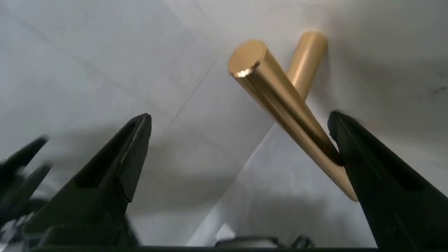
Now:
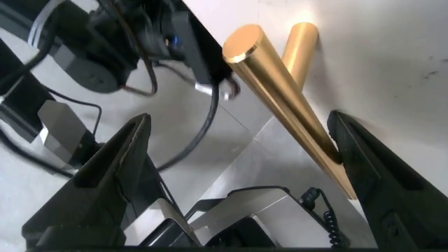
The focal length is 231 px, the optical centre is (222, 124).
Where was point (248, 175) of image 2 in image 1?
[240, 214]
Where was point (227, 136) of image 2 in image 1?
[215, 176]
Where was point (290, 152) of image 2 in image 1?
[281, 190]
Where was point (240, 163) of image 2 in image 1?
[231, 201]
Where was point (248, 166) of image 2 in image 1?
[239, 204]
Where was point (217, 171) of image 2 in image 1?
[204, 210]
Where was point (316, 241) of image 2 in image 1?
out of view
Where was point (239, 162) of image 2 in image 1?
[229, 200]
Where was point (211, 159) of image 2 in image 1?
[200, 200]
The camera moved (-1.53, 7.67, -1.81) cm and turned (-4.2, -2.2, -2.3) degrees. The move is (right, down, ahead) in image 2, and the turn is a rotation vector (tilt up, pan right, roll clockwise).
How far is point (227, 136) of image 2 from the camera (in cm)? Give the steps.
Match in image 1: (215, 176)
Lens distortion: small
Without the rotation = (215, 176) rotated by (4.2, 2.2, 2.3) degrees = (222, 158)
Shift in y = 158 - 136 = 22 px
Pixels from centre = 158 - 124 = 34 px
Depth = (focal length * move down - pixels from centre * move ahead) / shift = (231 * 7.67 - 34 * (-1.81)) / 22 = (1771.77 - (-61.54)) / 22 = 1833.31 / 22 = 83.3 cm
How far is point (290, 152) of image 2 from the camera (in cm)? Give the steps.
Match in image 1: (281, 190)
Lens distortion: small
Without the rotation = (281, 190) rotated by (4.2, 2.2, 2.3) degrees = (287, 175)
Shift in y = 175 - 152 = 23 px
Pixels from centre = 175 - 124 = 51 px
Depth = (focal length * move down - pixels from centre * move ahead) / shift = (231 * 7.67 - 51 * (-1.81)) / 23 = (1771.77 - (-92.31)) / 23 = 1864.08 / 23 = 81.0 cm
